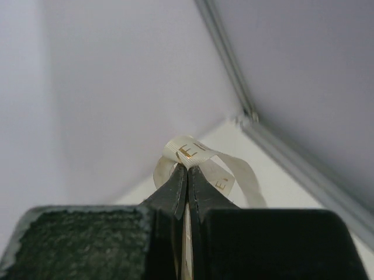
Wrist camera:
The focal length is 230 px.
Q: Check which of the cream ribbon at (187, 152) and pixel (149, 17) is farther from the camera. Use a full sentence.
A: In this photo, of the cream ribbon at (187, 152) and pixel (149, 17), the more distant one is pixel (149, 17).
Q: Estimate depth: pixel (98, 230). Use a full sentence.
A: Relative to the camera, pixel (98, 230) sits at a depth of 3.1 cm.
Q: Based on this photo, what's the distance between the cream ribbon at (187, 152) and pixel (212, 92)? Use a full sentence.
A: Going straight from the cream ribbon at (187, 152) to pixel (212, 92) covers 61.2 cm.
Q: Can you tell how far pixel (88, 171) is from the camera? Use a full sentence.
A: From where the picture was taken, pixel (88, 171) is about 71.1 cm away.
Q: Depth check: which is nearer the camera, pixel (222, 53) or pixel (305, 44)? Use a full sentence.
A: When pixel (222, 53) and pixel (305, 44) are compared by distance to the camera, the closer is pixel (305, 44).
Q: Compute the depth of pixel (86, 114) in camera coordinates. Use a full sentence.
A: The scene depth at pixel (86, 114) is 61.7 cm.
